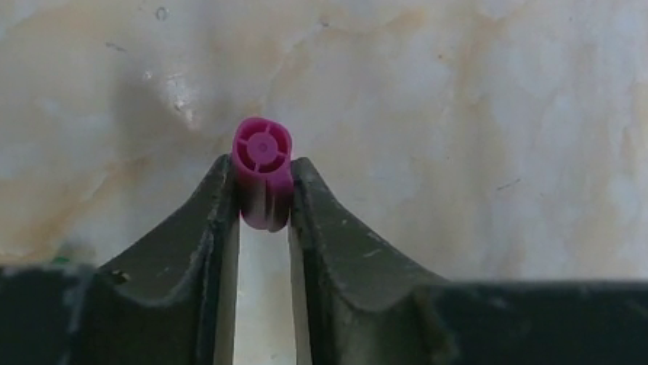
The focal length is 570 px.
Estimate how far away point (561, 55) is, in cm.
21.8
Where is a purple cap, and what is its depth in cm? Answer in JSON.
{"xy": [260, 153], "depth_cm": 12.1}
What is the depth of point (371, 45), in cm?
17.7
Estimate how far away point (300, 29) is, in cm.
16.5
